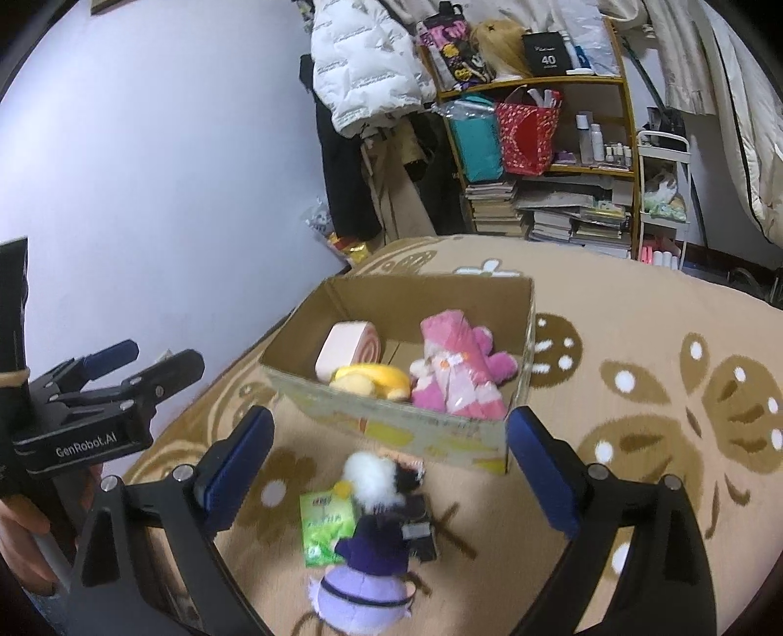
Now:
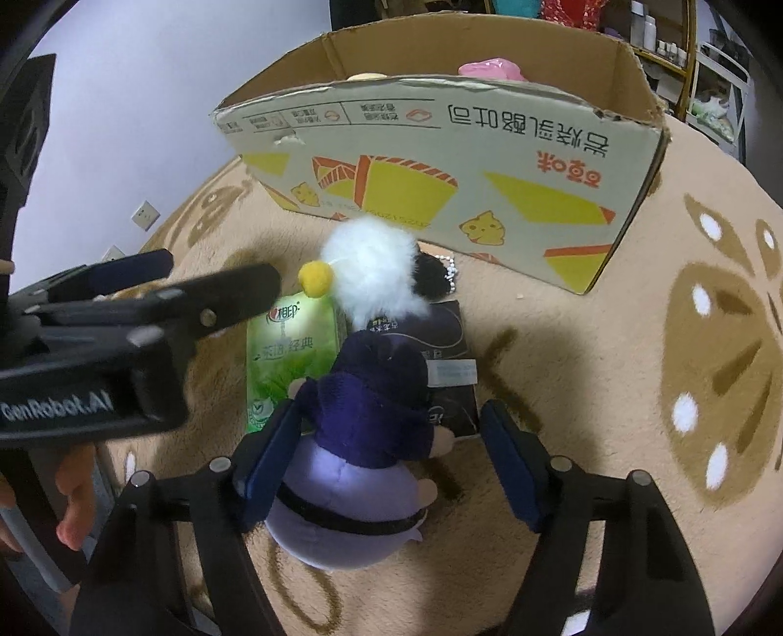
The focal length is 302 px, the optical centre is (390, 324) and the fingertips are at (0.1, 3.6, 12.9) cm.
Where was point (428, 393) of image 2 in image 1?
[405, 542]
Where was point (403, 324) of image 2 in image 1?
[392, 508]
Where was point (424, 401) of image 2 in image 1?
[404, 545]
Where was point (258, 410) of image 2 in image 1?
[311, 553]
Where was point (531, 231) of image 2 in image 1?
[461, 453]
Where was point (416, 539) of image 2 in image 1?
[408, 616]
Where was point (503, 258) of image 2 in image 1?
[451, 461]
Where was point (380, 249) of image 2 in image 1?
[375, 474]
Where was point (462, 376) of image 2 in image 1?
[423, 532]
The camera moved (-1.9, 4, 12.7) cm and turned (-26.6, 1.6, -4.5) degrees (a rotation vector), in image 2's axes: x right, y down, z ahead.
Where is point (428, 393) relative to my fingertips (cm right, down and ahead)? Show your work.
Match in image 1: (405, 542)
Lens distortion: large, but it mostly cancels out here
Without the rotation = (405, 542) rotated by (26.6, -1.6, 4.5) degrees = (385, 373)
Parallax in x = 385 − 428 = -43 px
Pixels from centre = 385 − 390 = -5 px
Depth = (focal length × move right − pixels from centre × move ahead) ÷ parallax = (302 × (-1.9) − (-5) × 12.7) ÷ (-43) = (-573.8 − (-63.5)) ÷ (-43) = -510.3 ÷ (-43) = 11.9 cm
Right of the camera = (x − centre x) × depth ÷ focal length = (428 − 390) × 11.9 ÷ 302 = 1.5 cm
Down from the camera = (y − centre y) × depth ÷ focal length = (393 − 324) × 11.9 ÷ 302 = 2.7 cm
From the fingertips = (right, down, depth) − fingertips = (1.5, 2.7, 11.9) − (0.1, 3.6, 12.9) = (1.4, -0.9, -1.0) cm
Between the fingers? maybe
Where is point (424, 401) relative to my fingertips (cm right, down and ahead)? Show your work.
Match in image 1: (404, 545)
Lens distortion: large, but it mostly cancels out here
Without the rotation = (404, 545) rotated by (26.6, -1.6, 4.5) degrees = (384, 375)
Parallax in x = 384 − 424 = -40 px
Pixels from centre = 384 − 390 = -6 px
Depth = (focal length × move right − pixels from centre × move ahead) ÷ parallax = (302 × (-1.9) − (-6) × 12.7) ÷ (-40) = (-573.8 − (-76.2)) ÷ (-40) = -497.6 ÷ (-40) = 12.4 cm
Right of the camera = (x − centre x) × depth ÷ focal length = (424 − 390) × 12.4 ÷ 302 = 1.4 cm
Down from the camera = (y − centre y) × depth ÷ focal length = (401 − 324) × 12.4 ÷ 302 = 3.2 cm
From the fingertips = (right, down, depth) − fingertips = (1.4, 3.2, 12.4) − (0.1, 3.6, 12.9) = (1.3, -0.4, -0.5) cm
Between the fingers? yes
